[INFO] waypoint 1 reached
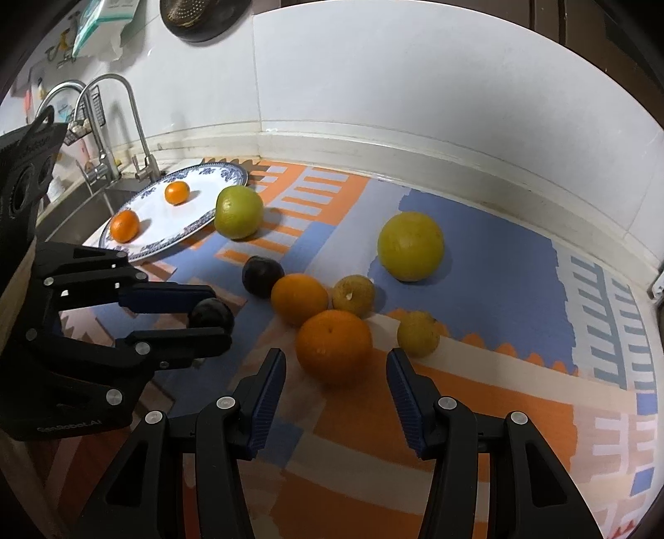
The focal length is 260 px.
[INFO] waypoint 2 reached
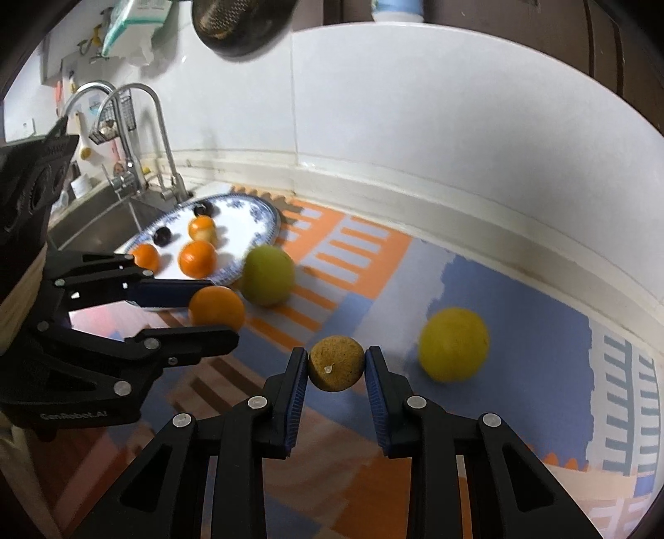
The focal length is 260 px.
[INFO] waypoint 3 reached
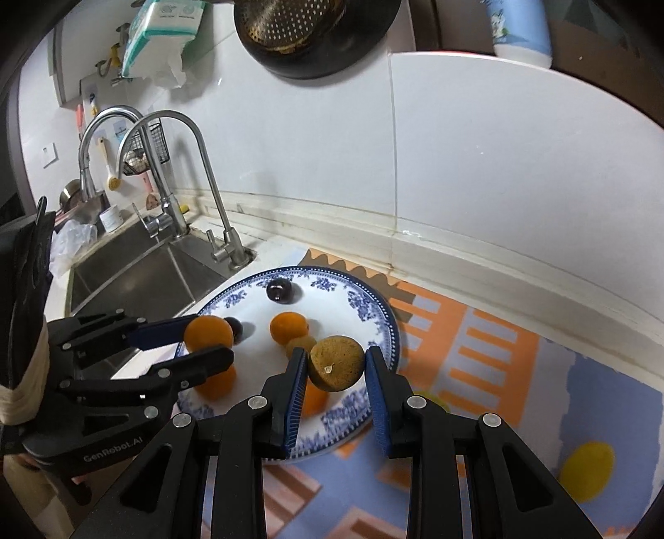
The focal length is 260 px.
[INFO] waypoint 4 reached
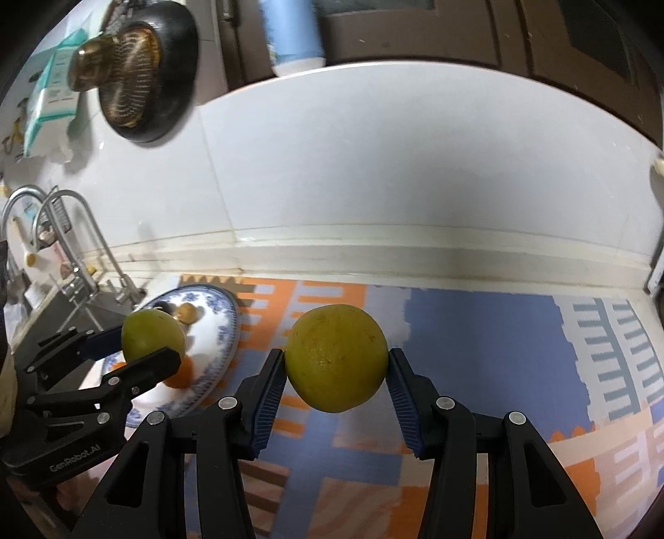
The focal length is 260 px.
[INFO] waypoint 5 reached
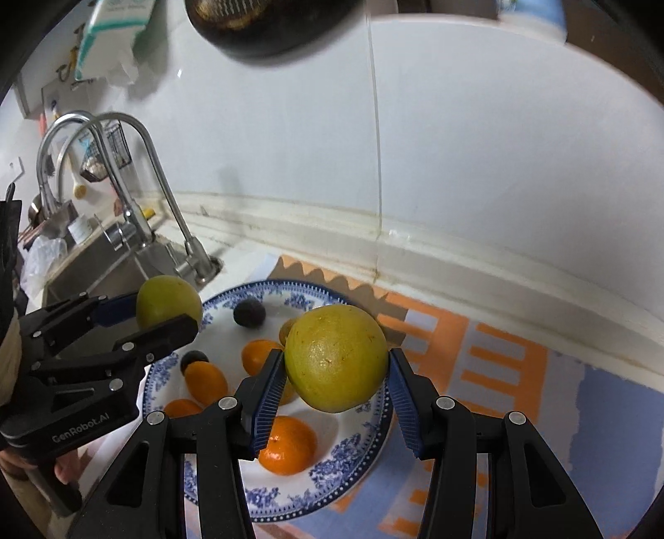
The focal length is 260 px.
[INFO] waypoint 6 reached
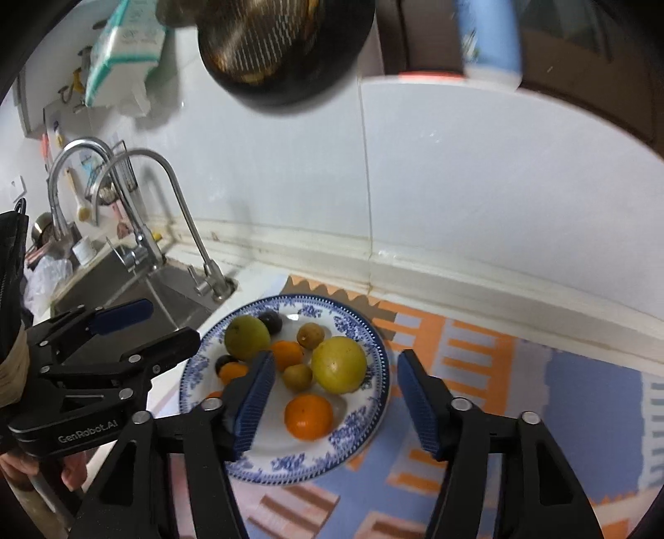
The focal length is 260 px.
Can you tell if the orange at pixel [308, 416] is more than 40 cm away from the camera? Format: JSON {"estimate": false}
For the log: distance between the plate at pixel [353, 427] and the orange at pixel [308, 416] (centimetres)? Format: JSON {"estimate_cm": 4.0}
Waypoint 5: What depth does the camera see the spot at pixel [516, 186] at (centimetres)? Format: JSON {"estimate_cm": 14.7}
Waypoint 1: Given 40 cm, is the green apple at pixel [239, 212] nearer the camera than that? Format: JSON {"estimate": true}
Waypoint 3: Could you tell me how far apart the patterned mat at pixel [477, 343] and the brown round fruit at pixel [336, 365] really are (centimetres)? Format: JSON {"estimate_cm": 16.2}
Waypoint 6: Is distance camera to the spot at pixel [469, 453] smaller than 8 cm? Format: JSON {"estimate": true}
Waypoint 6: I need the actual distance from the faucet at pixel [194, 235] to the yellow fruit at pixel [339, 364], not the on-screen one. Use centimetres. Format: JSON {"estimate_cm": 26.4}
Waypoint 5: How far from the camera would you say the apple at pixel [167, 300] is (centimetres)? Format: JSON {"estimate_cm": 13.3}
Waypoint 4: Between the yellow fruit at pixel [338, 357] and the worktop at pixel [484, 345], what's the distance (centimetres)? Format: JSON {"estimate_cm": 18.2}
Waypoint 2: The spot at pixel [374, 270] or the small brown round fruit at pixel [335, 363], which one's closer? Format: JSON {"estimate": "small brown round fruit at pixel [335, 363]"}
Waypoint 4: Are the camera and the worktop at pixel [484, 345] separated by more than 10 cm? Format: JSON {"estimate": true}
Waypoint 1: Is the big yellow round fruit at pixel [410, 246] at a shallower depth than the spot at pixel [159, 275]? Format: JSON {"estimate": true}
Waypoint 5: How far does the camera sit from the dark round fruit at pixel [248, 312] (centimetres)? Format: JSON {"estimate_cm": 21.8}
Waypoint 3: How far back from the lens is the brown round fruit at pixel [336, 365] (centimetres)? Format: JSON {"estimate_cm": 11.2}
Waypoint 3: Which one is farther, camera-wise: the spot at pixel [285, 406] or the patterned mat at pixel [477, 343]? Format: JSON {"estimate": "patterned mat at pixel [477, 343]"}
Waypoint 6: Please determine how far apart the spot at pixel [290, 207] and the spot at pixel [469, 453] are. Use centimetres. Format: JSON {"estimate_cm": 33.1}
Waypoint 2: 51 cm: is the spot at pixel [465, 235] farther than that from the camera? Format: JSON {"estimate": false}
